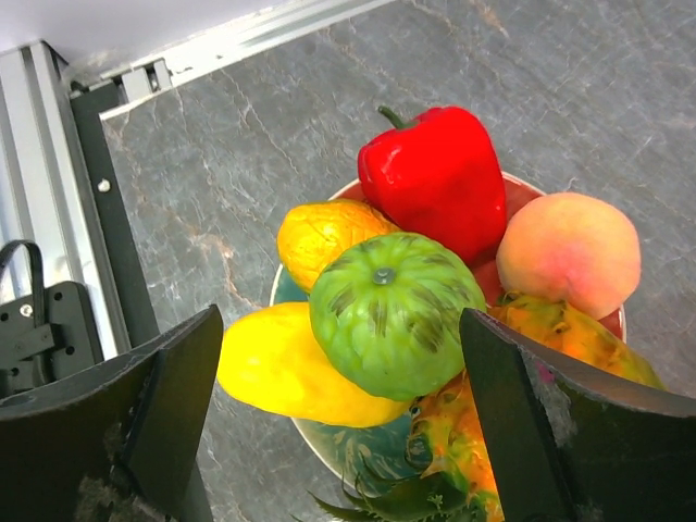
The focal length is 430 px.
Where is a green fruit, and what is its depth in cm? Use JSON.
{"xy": [387, 303], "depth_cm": 16.0}
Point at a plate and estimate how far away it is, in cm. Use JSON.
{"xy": [339, 446], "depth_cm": 25.3}
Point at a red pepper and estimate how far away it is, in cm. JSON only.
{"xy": [429, 173], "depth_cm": 21.9}
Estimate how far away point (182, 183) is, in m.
0.324
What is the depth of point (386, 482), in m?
0.245
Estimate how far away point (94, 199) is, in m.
0.334
